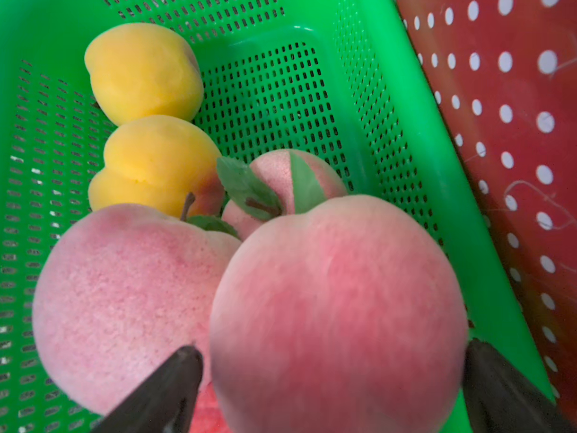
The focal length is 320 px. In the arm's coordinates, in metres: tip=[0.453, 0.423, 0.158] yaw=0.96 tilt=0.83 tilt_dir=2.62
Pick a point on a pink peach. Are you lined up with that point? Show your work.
Pink peach: pixel (334, 291)
Going straight down, the gripper lands at: (335, 360)
Offset right in the picture ≈ 0.002 m
Offset up in the picture ≈ 0.017 m
Picture right, in the arm's axes = (cos(yaw), sin(yaw)) = (cos(0.96), sin(0.96)) = (0.574, 0.819)
Picture up, in the arm's axes = (-sin(yaw), cos(yaw)) = (-0.819, 0.574)
Move = offset right × picture right + offset up × picture up = 0.002 × (0.574, 0.819) + 0.017 × (-0.819, 0.574) = (-0.013, 0.011) m
Target = tip + move = (0.453, 0.423) + (-0.013, 0.011) = (0.440, 0.434) m
Length of the move = √((-0.013)² + 0.011²) = 0.017 m
Lined up (within 0.02 m)? 0.017 < 0.02, so yes
